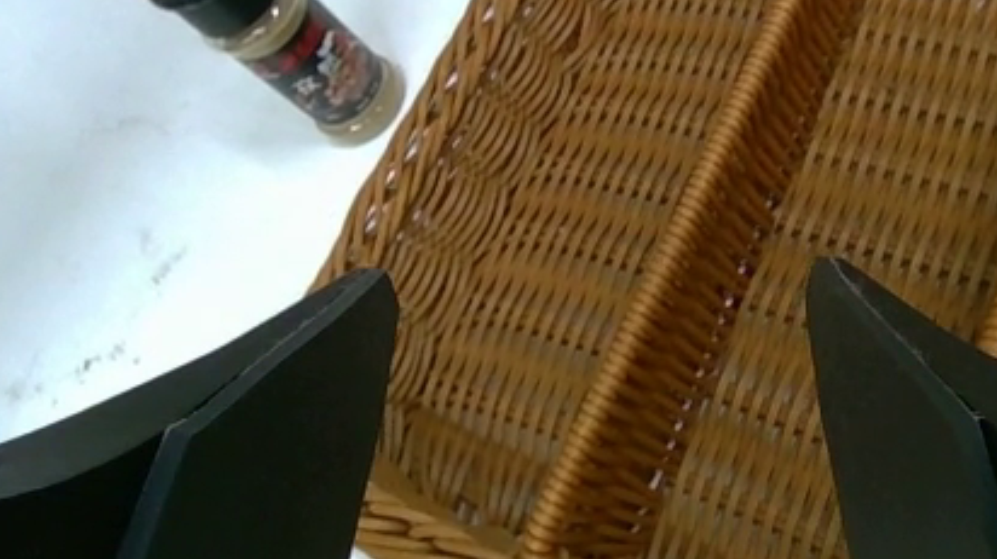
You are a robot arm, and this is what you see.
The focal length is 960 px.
Question: What left-right shift would put the TCP in line with the small bottle at <269, 27>? (Unit: cm) A rough figure will do.
Answer: left 12

Question: Determine whether the wicker tray at <990, 8> is within 12 cm of the end-effector fingertips. Return a boolean.
Answer: false

Question: how far ahead of the gripper tips is the small bottle at <269, 27> along its axis
(Unit: cm) A rough figure will do. Number only.
Answer: 17

